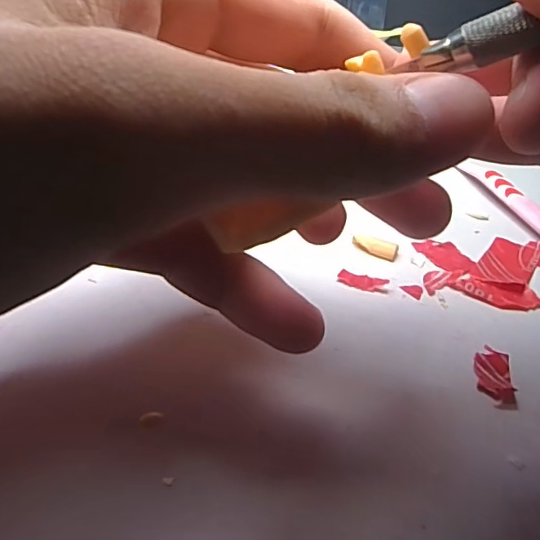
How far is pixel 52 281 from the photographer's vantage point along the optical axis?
118 millimetres

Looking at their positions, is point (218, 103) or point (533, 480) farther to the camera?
point (533, 480)

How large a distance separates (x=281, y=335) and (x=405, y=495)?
41 mm

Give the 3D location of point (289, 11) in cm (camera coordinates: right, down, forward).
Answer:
(0.4, -5.5, 10.2)

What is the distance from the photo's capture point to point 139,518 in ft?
0.37

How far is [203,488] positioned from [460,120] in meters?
0.09

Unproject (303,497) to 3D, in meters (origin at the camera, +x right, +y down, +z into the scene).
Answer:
(0.008, 0.044, 0.115)

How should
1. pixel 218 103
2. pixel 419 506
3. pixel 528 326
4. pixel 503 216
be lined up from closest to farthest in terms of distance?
pixel 218 103, pixel 419 506, pixel 528 326, pixel 503 216

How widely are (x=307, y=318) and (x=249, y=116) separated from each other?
0.197 feet

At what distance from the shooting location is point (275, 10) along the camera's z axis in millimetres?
101

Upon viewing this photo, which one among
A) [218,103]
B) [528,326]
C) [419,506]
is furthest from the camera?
[528,326]

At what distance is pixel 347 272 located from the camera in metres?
0.17

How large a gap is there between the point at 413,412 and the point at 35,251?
0.09 meters

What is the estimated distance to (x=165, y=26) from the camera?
0.09m

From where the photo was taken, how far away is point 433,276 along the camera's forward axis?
17.5cm

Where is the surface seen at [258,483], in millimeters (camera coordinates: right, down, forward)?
(-1, 42, 118)

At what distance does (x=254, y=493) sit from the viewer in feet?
0.38

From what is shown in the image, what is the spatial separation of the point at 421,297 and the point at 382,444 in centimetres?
5.7

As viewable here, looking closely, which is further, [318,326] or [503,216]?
[503,216]

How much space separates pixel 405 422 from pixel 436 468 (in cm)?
1.3

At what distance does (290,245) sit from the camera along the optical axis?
0.603 feet

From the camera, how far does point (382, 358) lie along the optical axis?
0.480 feet

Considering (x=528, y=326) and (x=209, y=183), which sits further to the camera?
(x=528, y=326)
